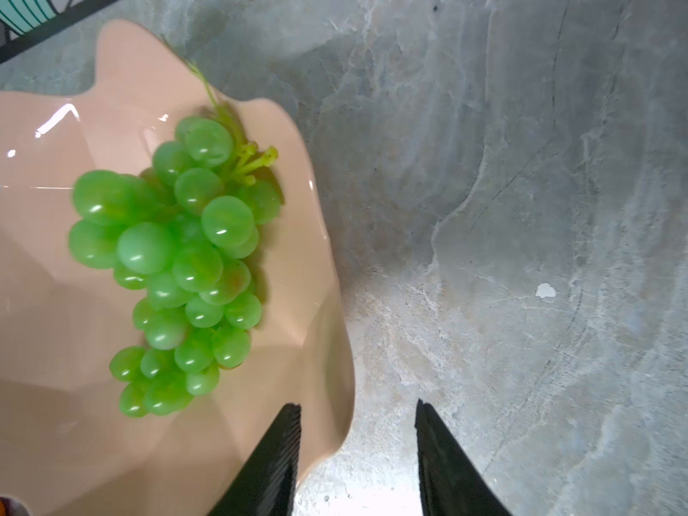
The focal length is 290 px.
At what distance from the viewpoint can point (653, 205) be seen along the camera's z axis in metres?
0.129

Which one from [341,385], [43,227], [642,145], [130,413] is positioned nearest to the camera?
[341,385]

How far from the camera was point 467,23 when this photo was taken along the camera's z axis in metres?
0.154

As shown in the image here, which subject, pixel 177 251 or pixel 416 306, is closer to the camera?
pixel 177 251

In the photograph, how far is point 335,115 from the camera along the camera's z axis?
0.174m

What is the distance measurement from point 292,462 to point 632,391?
6.18 inches

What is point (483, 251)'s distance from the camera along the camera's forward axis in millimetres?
149

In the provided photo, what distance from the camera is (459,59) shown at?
0.507 feet

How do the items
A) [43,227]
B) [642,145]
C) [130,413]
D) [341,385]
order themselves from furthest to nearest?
[43,227] > [130,413] > [642,145] > [341,385]

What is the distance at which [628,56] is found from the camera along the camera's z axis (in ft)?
0.434

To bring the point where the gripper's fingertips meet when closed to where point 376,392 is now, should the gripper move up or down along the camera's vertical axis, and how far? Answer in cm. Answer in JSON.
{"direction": "down", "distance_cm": 2.1}

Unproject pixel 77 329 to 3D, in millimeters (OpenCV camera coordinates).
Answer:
(-178, 44, 202)

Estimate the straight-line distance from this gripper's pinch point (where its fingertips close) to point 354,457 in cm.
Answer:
9.1

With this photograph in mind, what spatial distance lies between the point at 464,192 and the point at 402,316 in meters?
0.071

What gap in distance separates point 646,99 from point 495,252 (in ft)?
0.311

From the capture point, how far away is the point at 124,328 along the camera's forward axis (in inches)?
8.13

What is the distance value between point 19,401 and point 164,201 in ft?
0.556

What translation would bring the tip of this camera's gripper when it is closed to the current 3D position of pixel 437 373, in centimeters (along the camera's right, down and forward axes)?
(4.8, 0.8, 6.0)

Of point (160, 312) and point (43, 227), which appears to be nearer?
point (160, 312)

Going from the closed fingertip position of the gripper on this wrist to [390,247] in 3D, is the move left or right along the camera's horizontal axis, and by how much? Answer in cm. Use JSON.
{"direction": "right", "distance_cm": 2.4}

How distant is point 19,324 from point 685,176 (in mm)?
373

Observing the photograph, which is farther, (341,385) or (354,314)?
(354,314)

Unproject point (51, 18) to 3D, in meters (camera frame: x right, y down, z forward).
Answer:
(-0.263, -0.202, 0.270)

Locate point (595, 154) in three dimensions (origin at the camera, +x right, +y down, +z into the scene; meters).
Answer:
(0.122, -0.047, 0.136)

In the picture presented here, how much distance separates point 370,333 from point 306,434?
0.065m

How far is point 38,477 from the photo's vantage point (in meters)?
0.167

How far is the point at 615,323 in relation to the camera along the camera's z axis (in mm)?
132
